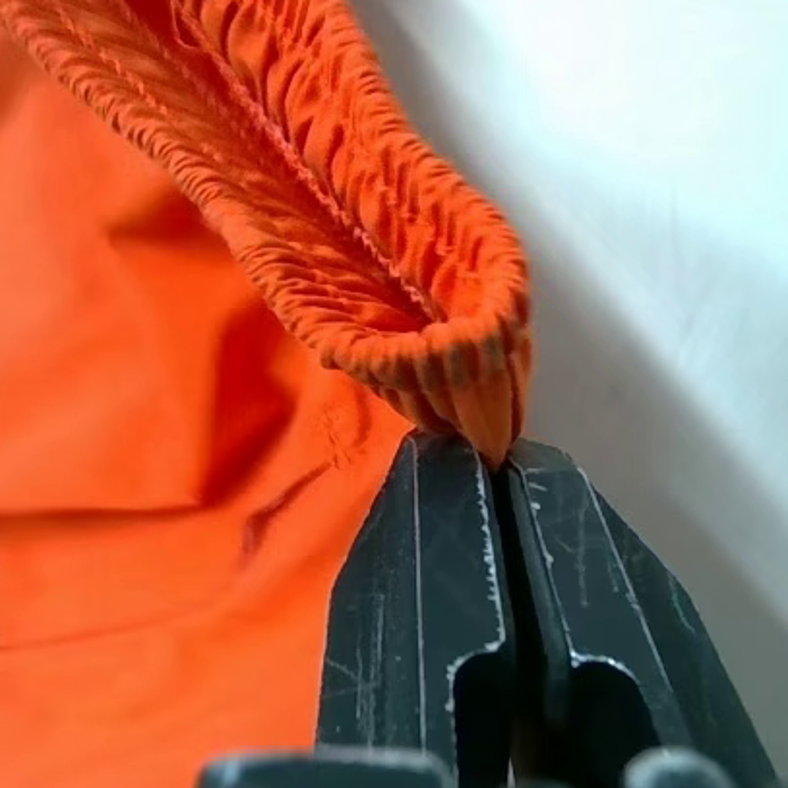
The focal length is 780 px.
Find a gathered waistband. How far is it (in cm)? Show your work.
Position in the image: (333, 208)
Endpoints: (197, 206), (367, 42)
Size in pixels = sqrt((367 - 197)^2 + (206 - 42)^2) = 236 px
True size ≈ 3.3 cm
Distance from the camera = focal length * true size / size in pixels = 780 * 3.3 / 236 = 10.9 cm
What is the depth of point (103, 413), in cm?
15.9
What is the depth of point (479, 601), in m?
0.062
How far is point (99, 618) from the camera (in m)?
0.154
